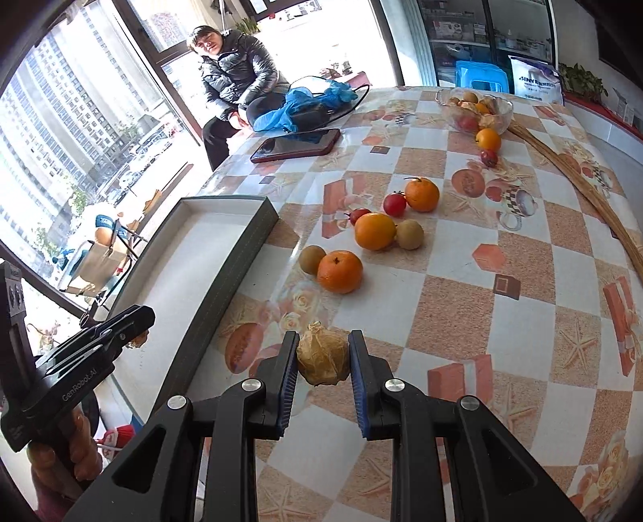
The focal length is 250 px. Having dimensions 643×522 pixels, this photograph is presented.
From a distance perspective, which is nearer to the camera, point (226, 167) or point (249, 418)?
point (249, 418)

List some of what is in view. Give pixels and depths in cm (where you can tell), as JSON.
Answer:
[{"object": "tray", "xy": [201, 256], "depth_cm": 30.5}, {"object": "wooden stick", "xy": [582, 188]}]

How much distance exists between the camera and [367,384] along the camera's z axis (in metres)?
0.078

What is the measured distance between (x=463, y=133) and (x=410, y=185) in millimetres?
184

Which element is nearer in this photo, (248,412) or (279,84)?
(248,412)

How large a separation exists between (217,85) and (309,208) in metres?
1.385

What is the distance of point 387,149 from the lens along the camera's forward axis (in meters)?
0.306

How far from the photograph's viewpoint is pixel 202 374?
215 mm

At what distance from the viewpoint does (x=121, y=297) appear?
0.287 m

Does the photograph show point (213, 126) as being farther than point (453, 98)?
Yes

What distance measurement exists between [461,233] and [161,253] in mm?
420

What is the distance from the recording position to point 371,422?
0.210ft

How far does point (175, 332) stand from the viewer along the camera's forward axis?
0.251 m

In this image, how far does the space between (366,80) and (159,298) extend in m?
1.290

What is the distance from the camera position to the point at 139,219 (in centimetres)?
146.6

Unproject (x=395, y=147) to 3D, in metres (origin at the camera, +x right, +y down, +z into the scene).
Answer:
(0.099, -0.176, 0.303)

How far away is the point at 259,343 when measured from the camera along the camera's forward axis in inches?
8.47

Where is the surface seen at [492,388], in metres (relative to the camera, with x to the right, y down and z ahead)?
(0.121, 0.081, 0.134)
